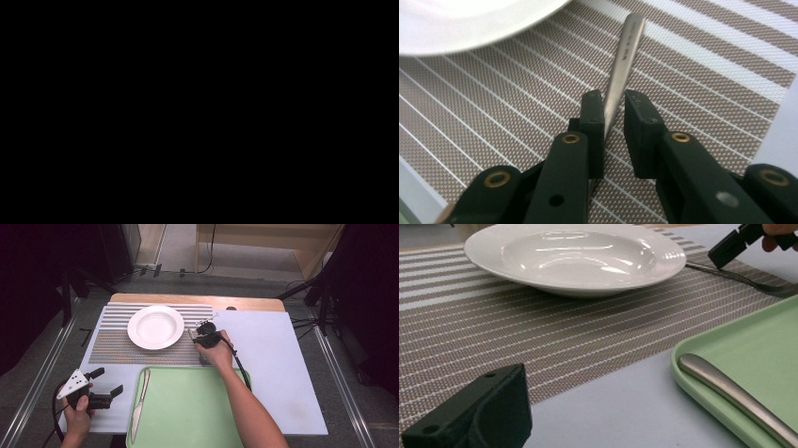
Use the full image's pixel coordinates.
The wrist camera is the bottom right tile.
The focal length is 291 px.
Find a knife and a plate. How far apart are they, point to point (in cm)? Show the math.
Knife: pixel (766, 417), depth: about 16.9 cm
Plate: pixel (575, 252), depth: about 34.2 cm
Gap in the image plane: about 22.4 cm
Depth gap = 34.2 - 16.9 = 17.3 cm
Straight-line distance = sqrt(gap in the image plane^2 + depth gap^2) = sqrt(22.4^2 + 17.3^2) = 28.3 cm
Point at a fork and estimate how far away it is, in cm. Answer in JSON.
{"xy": [770, 288], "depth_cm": 34.0}
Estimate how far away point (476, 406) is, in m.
0.07
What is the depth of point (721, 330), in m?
0.24
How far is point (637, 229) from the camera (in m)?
0.36
